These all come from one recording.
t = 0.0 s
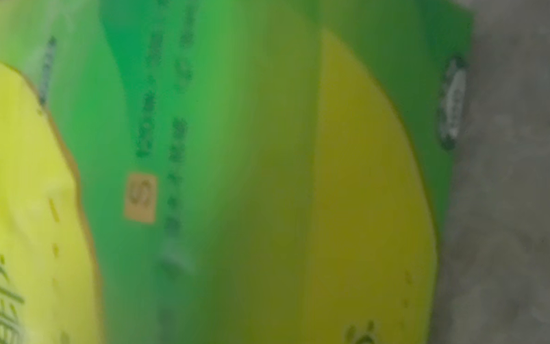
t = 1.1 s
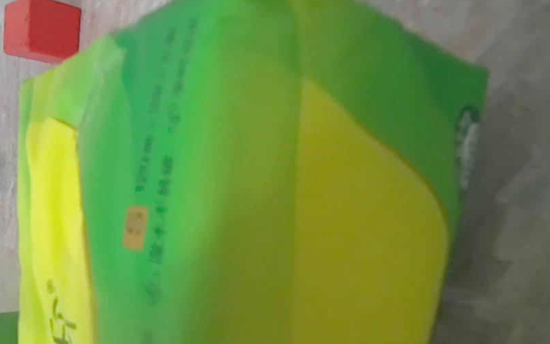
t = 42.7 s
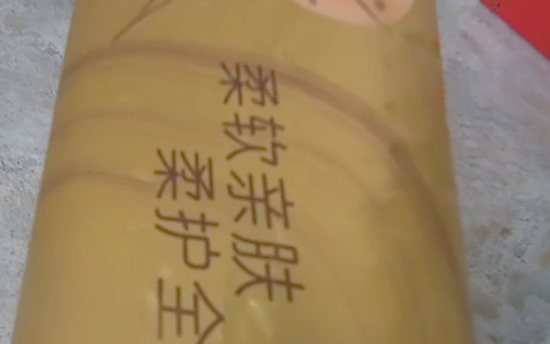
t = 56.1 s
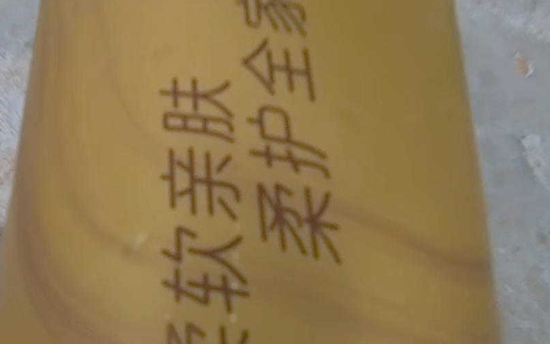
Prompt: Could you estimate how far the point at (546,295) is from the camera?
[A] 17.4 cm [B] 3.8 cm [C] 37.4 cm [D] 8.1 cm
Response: A

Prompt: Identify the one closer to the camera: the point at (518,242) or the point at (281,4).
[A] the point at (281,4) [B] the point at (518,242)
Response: A

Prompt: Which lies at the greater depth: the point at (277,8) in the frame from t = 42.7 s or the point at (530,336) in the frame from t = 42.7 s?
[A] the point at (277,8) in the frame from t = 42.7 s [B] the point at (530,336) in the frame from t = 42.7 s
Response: B

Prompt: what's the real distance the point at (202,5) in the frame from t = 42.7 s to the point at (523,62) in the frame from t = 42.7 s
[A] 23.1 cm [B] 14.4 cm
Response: B

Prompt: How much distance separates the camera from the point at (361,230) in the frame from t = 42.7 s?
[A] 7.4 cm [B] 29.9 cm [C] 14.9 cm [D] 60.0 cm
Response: A

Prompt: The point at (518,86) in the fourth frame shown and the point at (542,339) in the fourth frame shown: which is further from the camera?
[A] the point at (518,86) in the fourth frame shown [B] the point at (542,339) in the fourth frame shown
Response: A

